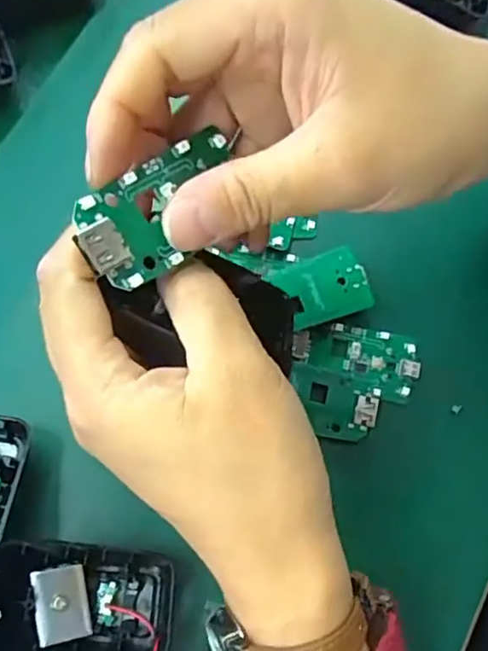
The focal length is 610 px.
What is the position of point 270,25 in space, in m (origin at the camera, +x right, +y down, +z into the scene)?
(0.007, -0.076, 0.167)

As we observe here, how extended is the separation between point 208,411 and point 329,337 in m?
0.135

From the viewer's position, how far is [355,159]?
0.171 metres

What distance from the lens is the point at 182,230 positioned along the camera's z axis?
181mm

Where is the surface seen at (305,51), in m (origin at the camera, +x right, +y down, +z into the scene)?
(0.016, -0.071, 0.170)

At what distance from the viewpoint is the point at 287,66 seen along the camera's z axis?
0.571 feet

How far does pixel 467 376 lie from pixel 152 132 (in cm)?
18.3

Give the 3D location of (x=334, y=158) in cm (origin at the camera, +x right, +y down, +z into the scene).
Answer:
(2.5, -4.4, 17.1)

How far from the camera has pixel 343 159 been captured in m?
0.171

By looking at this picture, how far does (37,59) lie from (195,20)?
228mm

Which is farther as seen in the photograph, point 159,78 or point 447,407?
point 447,407

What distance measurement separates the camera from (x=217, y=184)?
0.179 meters

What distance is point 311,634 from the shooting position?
0.164m

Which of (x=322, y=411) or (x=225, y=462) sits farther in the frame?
(x=322, y=411)

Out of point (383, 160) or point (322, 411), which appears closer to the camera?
point (383, 160)

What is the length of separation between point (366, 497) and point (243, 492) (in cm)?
13.7

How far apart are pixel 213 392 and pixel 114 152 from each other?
0.240 ft

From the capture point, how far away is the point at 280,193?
6.98 inches

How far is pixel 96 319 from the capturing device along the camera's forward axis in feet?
0.575

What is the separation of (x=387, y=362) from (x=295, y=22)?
0.529 feet

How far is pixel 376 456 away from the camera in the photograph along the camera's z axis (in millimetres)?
284
